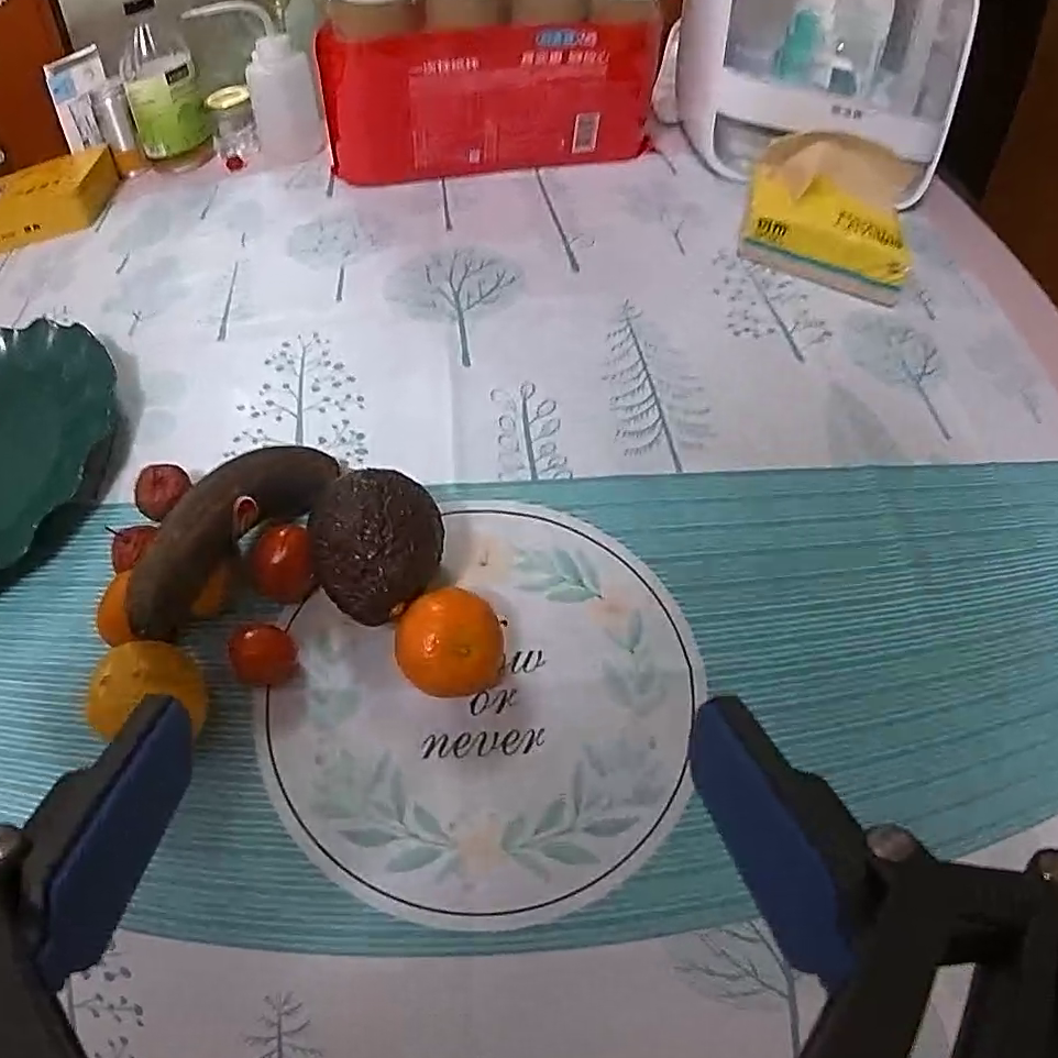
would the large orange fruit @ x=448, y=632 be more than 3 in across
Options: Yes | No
No
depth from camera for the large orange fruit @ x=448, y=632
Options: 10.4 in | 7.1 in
10.4 in
